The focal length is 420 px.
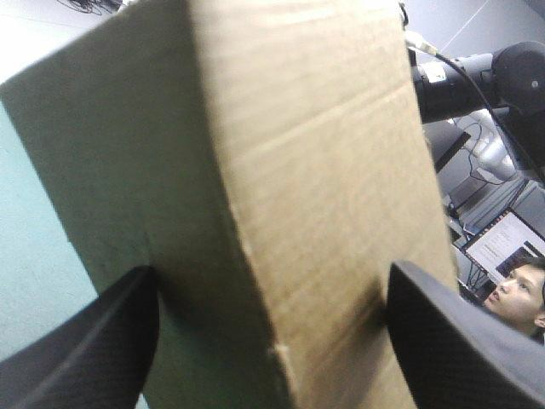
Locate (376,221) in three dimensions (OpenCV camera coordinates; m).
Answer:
(0.033, 0.012, 0.129)

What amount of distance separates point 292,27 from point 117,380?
8.8 cm

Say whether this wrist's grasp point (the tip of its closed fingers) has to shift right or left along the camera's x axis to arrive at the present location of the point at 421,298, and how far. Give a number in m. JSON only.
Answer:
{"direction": "right", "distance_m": 0.033}

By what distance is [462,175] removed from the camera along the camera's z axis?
9.189 ft

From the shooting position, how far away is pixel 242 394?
0.350ft

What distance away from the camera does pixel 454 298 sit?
0.094 metres

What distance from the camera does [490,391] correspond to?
0.226ft

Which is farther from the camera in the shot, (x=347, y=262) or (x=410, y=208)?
(x=410, y=208)

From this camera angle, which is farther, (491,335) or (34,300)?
(34,300)

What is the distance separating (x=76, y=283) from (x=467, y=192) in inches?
108.48

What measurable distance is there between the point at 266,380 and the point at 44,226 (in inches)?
20.26

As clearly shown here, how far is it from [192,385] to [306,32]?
0.105 meters

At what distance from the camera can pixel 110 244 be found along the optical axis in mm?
128

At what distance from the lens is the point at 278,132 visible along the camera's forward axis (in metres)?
0.094

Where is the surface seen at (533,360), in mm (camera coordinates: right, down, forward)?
(44, 29, 70)

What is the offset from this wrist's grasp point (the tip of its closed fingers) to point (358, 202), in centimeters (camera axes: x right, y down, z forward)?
(2.4, -2.6, 0.1)

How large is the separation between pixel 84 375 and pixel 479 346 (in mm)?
71

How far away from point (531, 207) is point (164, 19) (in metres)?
2.988

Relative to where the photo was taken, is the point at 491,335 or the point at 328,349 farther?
the point at 328,349

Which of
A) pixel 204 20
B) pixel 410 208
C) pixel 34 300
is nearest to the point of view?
pixel 204 20

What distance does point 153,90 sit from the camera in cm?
8.8

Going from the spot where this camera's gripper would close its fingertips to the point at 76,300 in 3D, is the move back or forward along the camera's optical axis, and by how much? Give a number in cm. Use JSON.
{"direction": "forward", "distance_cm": 35.5}

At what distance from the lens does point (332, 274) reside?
0.109 m

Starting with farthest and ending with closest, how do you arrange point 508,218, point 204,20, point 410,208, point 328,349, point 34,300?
point 508,218, point 34,300, point 410,208, point 328,349, point 204,20

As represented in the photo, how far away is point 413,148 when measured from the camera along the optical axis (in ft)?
0.513

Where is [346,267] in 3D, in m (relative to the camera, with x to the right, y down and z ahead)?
(0.021, 0.023, 0.114)

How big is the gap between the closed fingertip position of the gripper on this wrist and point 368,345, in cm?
3.0
